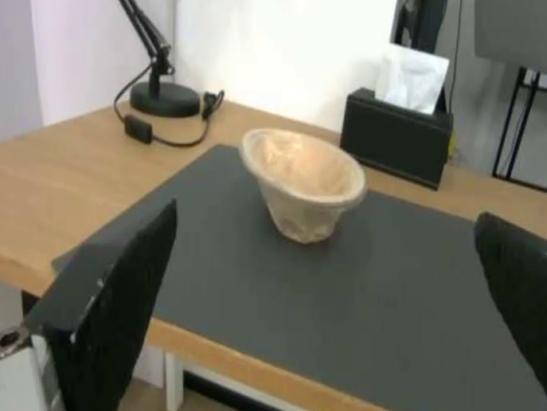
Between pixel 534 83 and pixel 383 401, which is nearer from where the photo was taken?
pixel 383 401

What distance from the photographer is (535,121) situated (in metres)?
2.663

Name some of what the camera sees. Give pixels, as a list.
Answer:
- bowl (304, 181)

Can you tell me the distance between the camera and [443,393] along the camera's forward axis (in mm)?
318

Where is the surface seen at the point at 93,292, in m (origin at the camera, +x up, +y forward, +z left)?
(-0.015, 0.089, 0.041)

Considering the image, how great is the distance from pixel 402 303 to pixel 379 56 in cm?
56.9

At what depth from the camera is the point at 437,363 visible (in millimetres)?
347

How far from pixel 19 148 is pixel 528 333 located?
65.3 centimetres

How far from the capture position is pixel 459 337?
0.381m

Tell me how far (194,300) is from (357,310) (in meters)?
0.164

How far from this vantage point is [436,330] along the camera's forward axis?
38.5cm

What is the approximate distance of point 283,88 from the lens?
0.950 metres

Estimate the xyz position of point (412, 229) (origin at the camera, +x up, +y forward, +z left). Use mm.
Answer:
(-27, 558, -204)

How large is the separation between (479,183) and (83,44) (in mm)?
1010

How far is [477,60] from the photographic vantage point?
2857mm

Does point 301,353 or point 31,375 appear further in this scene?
point 301,353

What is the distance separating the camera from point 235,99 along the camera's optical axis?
3.265ft

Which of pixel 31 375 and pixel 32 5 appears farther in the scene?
pixel 32 5
